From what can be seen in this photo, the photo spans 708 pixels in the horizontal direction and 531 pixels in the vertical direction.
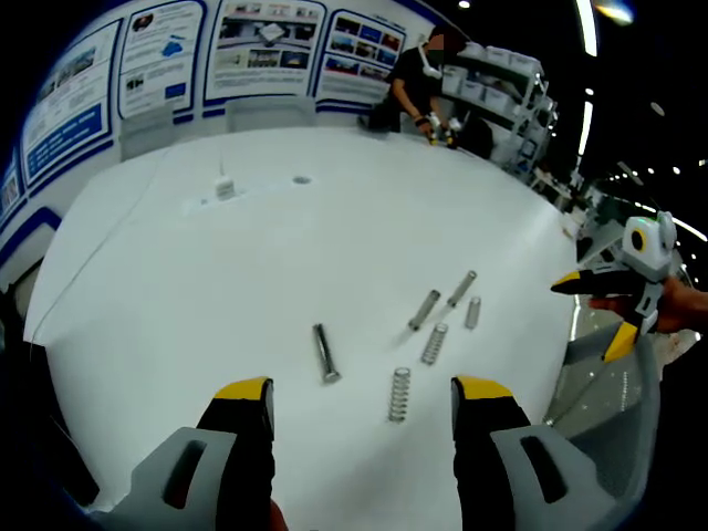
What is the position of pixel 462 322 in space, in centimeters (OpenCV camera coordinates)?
(13.6, 6.7, 28.0)

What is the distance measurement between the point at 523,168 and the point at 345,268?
3764 mm

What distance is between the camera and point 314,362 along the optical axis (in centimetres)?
20.8

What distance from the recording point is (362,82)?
1868 mm

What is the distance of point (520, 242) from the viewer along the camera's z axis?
1.685ft

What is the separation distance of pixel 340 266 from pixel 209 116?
1989 millimetres

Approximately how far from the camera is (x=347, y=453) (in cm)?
15.2

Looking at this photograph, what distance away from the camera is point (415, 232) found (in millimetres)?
409

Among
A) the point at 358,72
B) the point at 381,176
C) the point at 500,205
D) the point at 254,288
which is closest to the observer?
the point at 254,288

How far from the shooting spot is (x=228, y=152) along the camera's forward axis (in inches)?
21.88

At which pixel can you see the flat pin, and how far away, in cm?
(323,352), 20.7 cm

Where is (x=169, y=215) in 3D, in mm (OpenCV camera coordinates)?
(-336, -99, 309)

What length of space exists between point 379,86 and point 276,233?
263.1 centimetres

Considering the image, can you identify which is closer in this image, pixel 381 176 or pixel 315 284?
pixel 315 284

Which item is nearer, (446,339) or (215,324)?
(215,324)

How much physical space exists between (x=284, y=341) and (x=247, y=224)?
0.208 metres

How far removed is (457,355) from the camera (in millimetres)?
242

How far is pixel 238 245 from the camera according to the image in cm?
29.5
